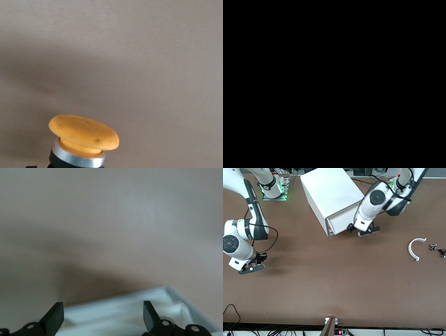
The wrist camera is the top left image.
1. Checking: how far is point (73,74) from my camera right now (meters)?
That's 0.265 m.
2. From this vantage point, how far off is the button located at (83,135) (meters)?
Looks like 0.135 m.
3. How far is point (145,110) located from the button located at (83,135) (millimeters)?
About 169 mm apart.
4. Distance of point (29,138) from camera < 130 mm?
No
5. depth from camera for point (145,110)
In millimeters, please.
295 mm, roughly.
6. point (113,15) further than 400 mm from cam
No
